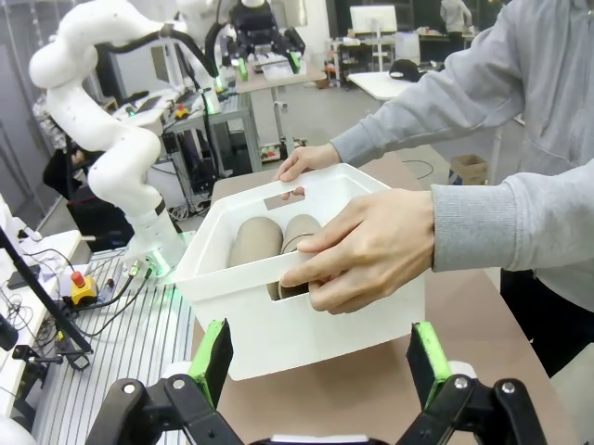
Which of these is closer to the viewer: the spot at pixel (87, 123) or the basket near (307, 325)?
basket near (307, 325)

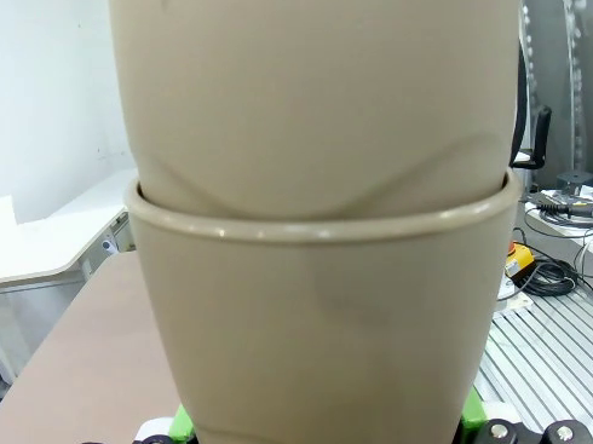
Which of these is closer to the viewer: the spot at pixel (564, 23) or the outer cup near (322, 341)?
outer cup near (322, 341)

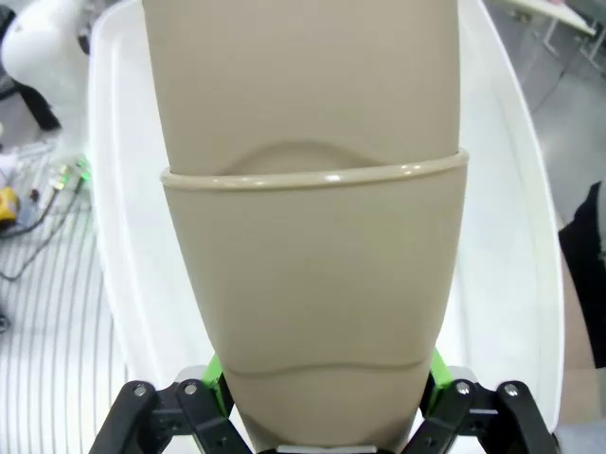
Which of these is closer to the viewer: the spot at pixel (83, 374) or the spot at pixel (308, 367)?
spot at pixel (308, 367)

